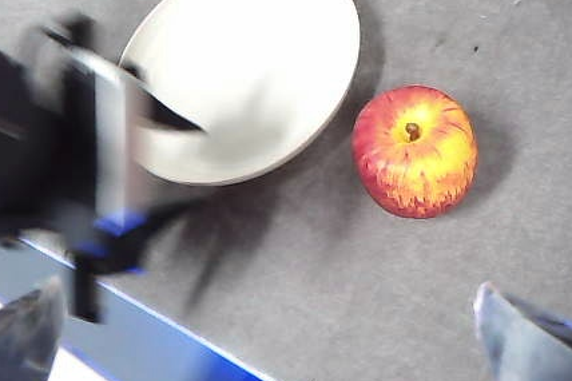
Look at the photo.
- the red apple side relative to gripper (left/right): Right.
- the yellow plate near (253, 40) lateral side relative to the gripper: Left.
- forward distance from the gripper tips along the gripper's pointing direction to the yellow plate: 37.8 cm.
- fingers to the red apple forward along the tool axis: 19.3 cm.
